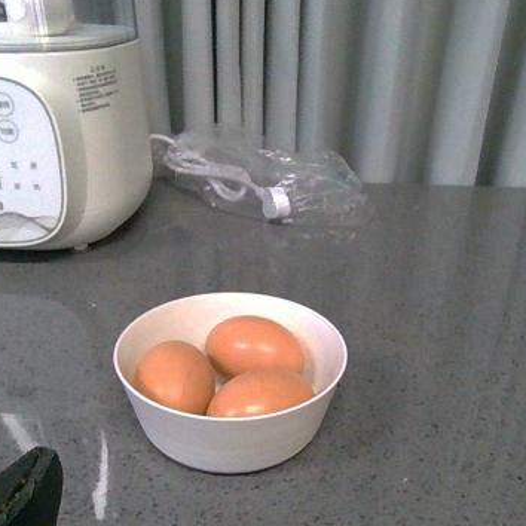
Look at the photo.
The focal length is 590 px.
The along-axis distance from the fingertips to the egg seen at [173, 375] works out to 167 millimeters.
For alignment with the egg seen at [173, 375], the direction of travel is left.
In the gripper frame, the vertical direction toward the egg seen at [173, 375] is down.
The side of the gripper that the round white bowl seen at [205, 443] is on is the left.
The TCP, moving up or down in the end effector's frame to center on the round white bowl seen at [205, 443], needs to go 109 millimeters down.
